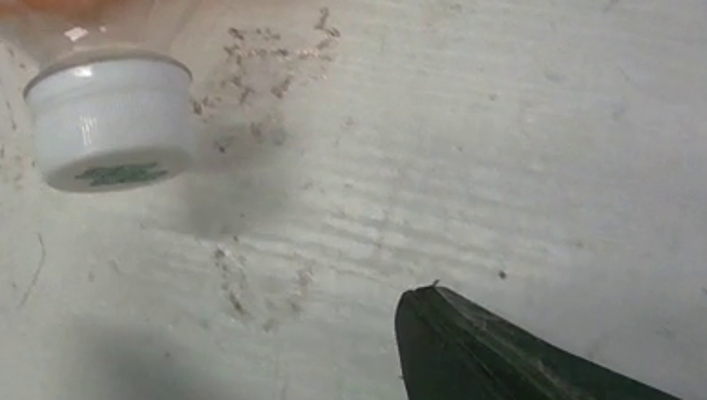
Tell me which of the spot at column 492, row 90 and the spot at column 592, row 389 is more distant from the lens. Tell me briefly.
The spot at column 492, row 90 is the farther one.
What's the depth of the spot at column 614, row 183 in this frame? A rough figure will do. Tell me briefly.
About 6 inches.
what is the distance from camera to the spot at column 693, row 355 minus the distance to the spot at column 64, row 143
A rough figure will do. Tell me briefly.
Just about 1 inch.
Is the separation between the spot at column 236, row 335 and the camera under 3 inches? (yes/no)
no
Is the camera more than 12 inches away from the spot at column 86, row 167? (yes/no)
no
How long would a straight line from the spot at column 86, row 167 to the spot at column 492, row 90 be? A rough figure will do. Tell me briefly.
Close to 3 inches.
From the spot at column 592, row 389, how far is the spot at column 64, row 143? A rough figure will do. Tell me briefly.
About 4 inches apart.
